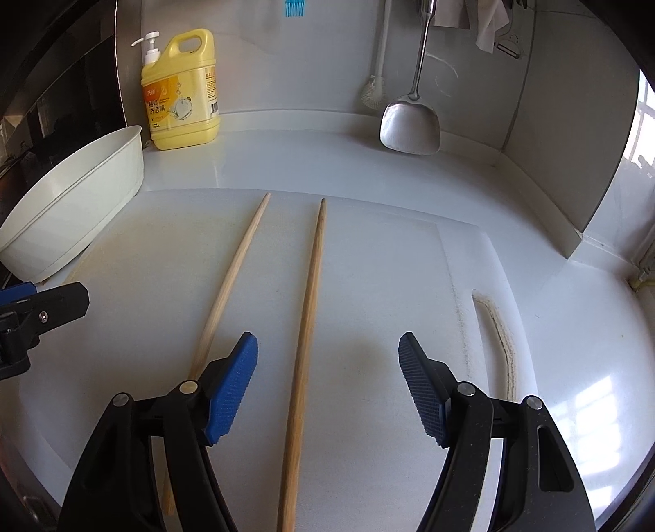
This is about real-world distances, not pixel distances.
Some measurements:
- d(pixel column 499, row 135, pixel column 477, row 358): 475 millimeters
- depth of pixel column 477, row 358: 129 millimeters
- est. distance pixel column 396, row 384 to pixel column 497, row 318: 95 millimeters
- estimated depth of pixel column 138, row 332: 122 millimeters
- real distance pixel column 527, row 177 to pixel column 399, row 316: 393 millimeters
- pixel column 527, row 177 depth estimate: 307 millimeters
- pixel column 497, row 318/pixel column 499, row 135 closer to camera: pixel column 497, row 318
